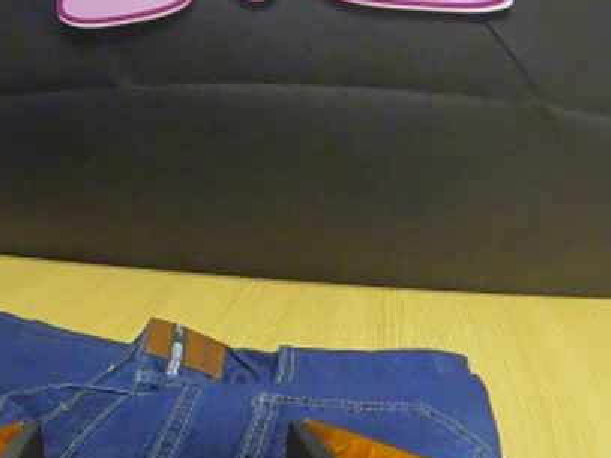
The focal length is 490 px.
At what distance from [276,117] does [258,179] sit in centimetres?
7.2

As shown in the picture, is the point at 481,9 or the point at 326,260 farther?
the point at 326,260

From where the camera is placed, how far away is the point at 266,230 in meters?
0.49

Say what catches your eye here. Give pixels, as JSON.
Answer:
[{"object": "jeans", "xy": [156, 436]}, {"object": "waist", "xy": [248, 449]}, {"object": "worktop", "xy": [593, 421]}]

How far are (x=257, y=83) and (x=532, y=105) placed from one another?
252 mm

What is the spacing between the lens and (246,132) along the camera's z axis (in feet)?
1.42

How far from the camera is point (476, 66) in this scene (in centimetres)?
38.1

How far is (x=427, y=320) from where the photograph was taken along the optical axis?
449mm

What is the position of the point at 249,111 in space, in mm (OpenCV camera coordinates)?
(-46, -120, 421)

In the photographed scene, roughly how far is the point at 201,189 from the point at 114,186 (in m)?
0.10

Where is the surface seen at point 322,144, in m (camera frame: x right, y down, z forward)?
(0.018, -0.086, 0.433)

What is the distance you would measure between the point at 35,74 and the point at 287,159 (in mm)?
275

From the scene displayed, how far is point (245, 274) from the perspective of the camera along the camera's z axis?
519 millimetres

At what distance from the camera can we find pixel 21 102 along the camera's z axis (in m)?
0.43

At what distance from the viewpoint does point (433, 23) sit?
1.200 ft

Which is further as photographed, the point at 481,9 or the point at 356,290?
the point at 356,290

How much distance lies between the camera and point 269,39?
15.14 inches
